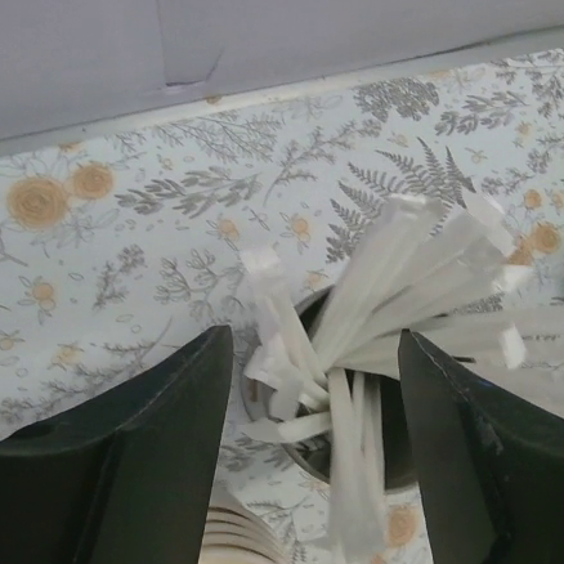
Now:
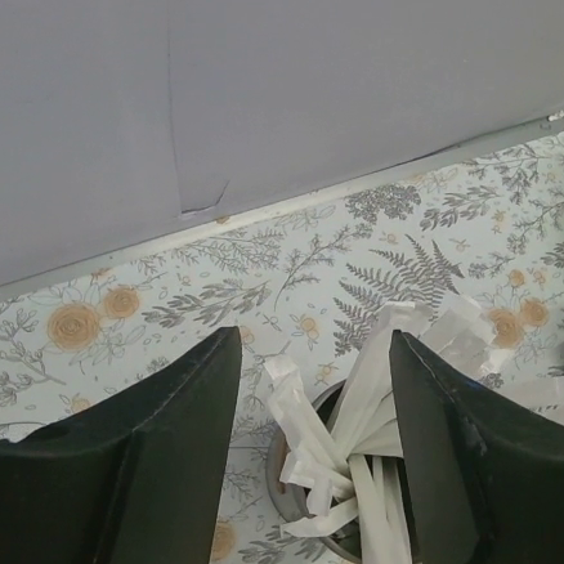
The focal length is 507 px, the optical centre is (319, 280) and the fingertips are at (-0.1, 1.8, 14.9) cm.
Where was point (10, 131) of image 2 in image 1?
out of view
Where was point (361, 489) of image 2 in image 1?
[336, 406]
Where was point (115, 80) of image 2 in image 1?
out of view
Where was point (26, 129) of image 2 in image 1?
out of view
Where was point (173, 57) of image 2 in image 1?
out of view
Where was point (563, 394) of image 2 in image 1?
out of view
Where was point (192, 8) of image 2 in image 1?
out of view
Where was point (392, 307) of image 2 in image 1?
[397, 200]
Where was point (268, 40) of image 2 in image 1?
out of view
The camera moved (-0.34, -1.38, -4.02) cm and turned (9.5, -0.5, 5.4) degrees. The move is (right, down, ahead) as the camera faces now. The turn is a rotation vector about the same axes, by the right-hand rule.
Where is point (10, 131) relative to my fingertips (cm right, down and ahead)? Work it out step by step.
Match in image 1: out of view, so can't triangulate
Depth by eye ≈ 29.1 cm
Right of the camera ≈ -18.0 cm
Down from the camera ≈ -8.6 cm
Offset = (right, down, depth) - fingertips = (-18.0, -8.6, 29.1) - (-0.1, 1.8, 14.9) = (-17.9, -10.4, 14.2) cm
Between the fingers? no
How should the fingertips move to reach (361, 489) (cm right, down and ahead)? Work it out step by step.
Match in image 1: (336, 406)
Lens distortion: small
Corrected for the turn = (336, 406) rotated by (-9.5, 0.5, -5.4) degrees = (358, 497)
Disparity in y = 497 - 489 = 8 px, too small to triangulate
Depth by eye ≈ 27.9 cm
Right of the camera = (x - centre x) · depth / focal length = (361 - 319) · 27.9 / 507 = 2.3 cm
Down from the camera = (y - centre y) · depth / focal length = (489 - 280) · 27.9 / 507 = 11.5 cm
Offset = (right, down, depth) - fingertips = (2.3, 11.5, 27.9) - (-0.1, 1.8, 14.9) = (2.4, 9.7, 13.0) cm
Between the fingers? no
